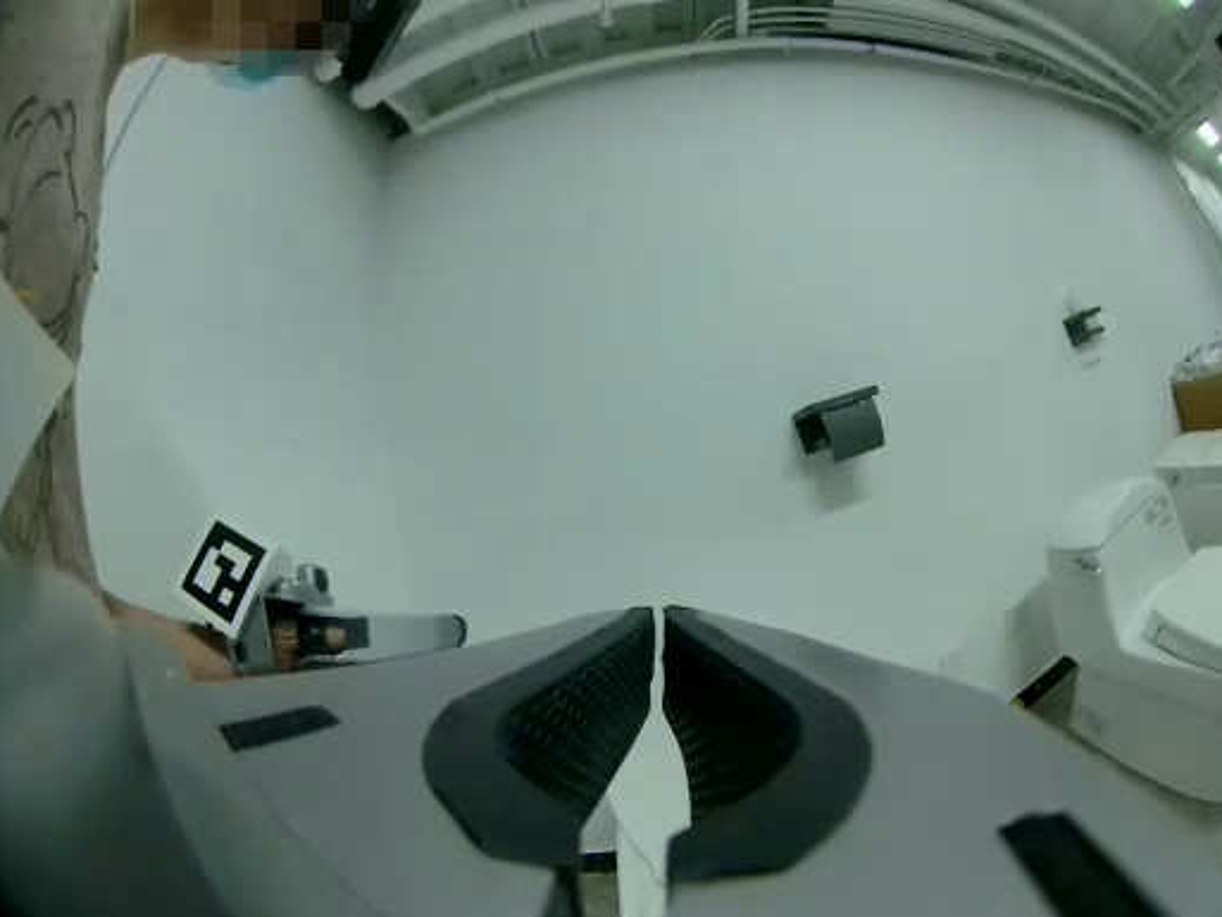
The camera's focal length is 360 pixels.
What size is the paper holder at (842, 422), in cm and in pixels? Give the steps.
Real span ~ 17.9 cm
Edge pixels: (800, 440), (880, 416)
Span in the image = sqrt((880 - 800)**2 + (440 - 416)**2) = 84 px
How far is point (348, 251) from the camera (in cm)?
88.0
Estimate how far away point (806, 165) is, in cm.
93.4
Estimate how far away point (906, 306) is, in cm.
83.2
